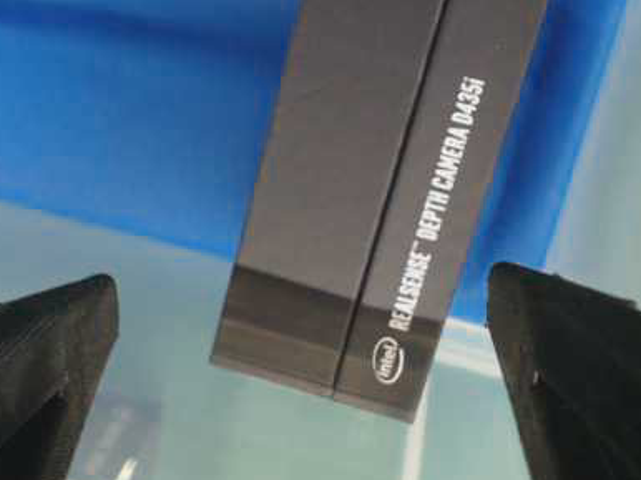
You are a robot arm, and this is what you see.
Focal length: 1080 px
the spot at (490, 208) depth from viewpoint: 33 centimeters
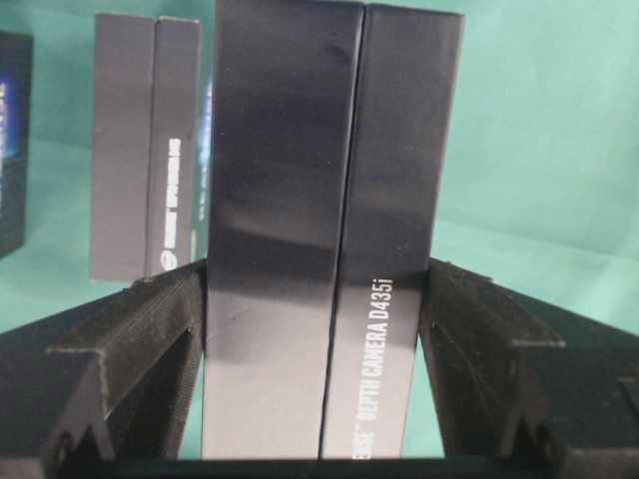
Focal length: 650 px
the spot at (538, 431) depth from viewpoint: 8 centimeters
